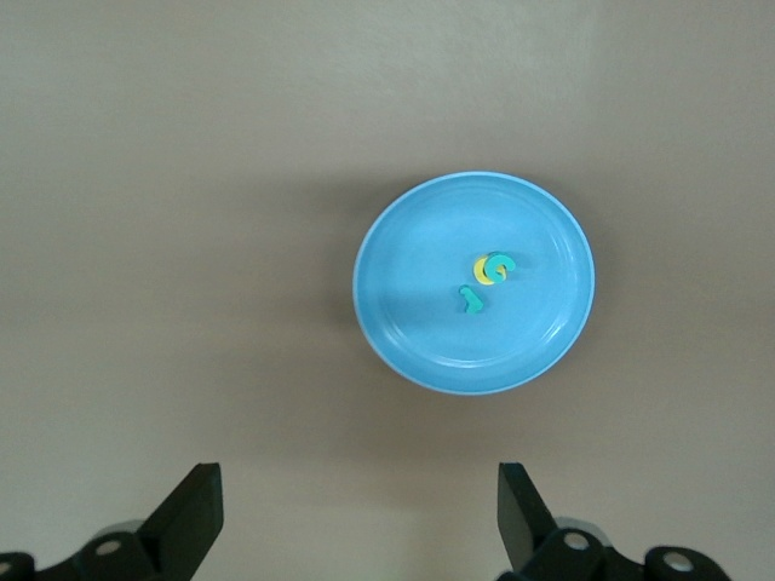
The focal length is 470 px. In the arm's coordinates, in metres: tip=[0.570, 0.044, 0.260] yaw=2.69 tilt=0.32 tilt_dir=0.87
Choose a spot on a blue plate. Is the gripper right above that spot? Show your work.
Blue plate: pixel (420, 251)
Spot straight below the gripper: (402, 252)
Error right in the picture ≈ 0.015 m
Error up in the picture ≈ 0.001 m
Picture right, in the arm's axes = (cos(yaw), sin(yaw)) = (cos(2.69), sin(2.69)) = (-0.900, 0.436)
Picture up, in the arm's axes = (-sin(yaw), cos(yaw)) = (-0.436, -0.900)
Move = error right · picture right + error up · picture up = 0.015 · (-0.900, 0.436) + 0.001 · (-0.436, -0.900) = (-0.014, 0.006) m
New position = tip + move = (0.570, 0.044) + (-0.014, 0.006) = (0.556, 0.050) m
Length of the move = √((-0.014)² + 0.006²) = 0.015 m
Lined up (within 0.02 m)? 0.015 < 0.02, so yes
